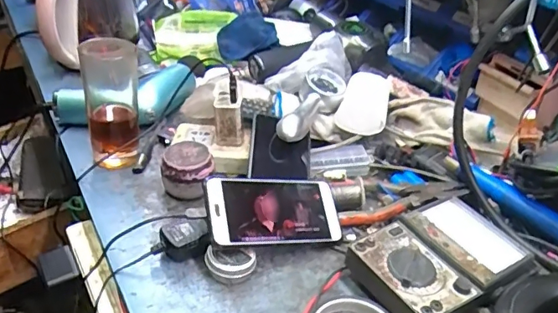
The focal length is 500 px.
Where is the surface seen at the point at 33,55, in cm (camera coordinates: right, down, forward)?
(-49.3, -20.3, 101.6)

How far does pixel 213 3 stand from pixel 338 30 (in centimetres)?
26.6

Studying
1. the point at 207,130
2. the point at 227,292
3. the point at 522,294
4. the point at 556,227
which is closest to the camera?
the point at 522,294

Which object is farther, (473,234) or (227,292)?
(473,234)

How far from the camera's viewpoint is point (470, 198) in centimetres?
63.5

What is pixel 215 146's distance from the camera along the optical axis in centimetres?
65.9

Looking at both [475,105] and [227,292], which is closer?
[227,292]

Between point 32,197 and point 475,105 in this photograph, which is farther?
point 475,105

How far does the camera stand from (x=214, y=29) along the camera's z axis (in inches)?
36.14

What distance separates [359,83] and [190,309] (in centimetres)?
43.1

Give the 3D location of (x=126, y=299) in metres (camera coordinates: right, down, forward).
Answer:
(-0.145, 0.136, 0.481)

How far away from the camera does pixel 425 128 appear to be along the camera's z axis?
0.750m

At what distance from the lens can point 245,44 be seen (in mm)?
868

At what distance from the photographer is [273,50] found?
83.8cm

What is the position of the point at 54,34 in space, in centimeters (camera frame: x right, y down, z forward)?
(-34.7, -18.8, 78.0)

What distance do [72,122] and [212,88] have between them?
0.691ft

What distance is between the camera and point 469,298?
47.0 centimetres

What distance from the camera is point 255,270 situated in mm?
523

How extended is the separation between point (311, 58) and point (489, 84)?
289 millimetres

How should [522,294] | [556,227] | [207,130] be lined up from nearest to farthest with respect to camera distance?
[522,294], [556,227], [207,130]

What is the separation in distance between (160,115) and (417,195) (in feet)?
1.236

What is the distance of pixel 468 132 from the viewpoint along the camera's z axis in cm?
70.3

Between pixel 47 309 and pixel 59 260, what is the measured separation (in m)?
0.923
